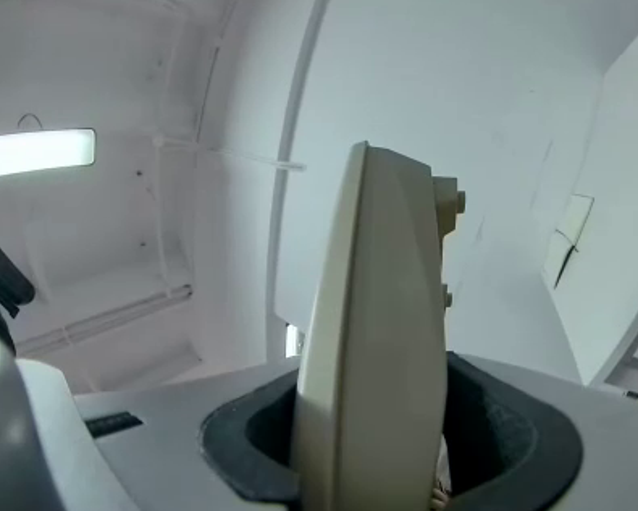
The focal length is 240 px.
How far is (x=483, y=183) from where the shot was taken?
757mm

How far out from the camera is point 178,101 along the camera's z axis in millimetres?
1745

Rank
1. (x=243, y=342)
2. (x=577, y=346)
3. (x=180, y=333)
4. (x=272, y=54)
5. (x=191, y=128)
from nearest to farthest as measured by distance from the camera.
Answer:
(x=577, y=346) < (x=272, y=54) < (x=191, y=128) < (x=243, y=342) < (x=180, y=333)

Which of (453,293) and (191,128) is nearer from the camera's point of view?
(453,293)

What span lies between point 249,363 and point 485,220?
7.609 feet

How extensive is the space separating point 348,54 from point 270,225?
1067 millimetres

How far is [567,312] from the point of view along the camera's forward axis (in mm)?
384

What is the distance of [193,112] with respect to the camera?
1855 millimetres

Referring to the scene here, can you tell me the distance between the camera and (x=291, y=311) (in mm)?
1747

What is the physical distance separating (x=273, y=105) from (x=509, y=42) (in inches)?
49.13

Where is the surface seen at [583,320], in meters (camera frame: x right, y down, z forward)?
(0.516, 0.152, 0.302)

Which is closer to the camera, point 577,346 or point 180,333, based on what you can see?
point 577,346

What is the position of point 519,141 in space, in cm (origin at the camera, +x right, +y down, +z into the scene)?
(70.2, -41.6, 62.5)

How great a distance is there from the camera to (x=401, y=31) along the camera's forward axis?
2.618 feet

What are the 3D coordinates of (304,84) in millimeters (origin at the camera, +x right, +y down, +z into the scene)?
(-128, -942, 1215)

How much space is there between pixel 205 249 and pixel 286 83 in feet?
5.26

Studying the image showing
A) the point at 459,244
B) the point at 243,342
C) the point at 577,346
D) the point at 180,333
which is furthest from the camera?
the point at 180,333

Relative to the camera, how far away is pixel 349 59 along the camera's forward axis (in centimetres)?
100.3

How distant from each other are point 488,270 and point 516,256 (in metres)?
0.13

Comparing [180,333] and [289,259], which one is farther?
[180,333]

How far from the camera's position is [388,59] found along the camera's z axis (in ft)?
2.88

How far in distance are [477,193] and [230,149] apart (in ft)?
5.35

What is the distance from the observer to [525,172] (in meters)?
0.64
